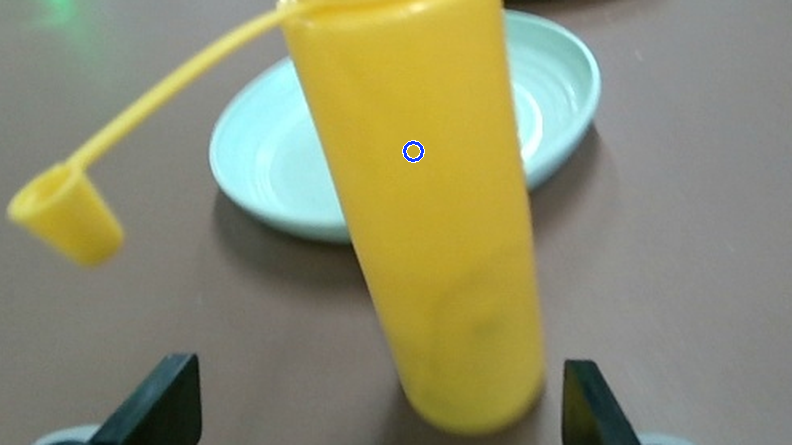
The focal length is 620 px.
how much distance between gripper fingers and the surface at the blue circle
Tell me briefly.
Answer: 7.1 cm in a straight line.
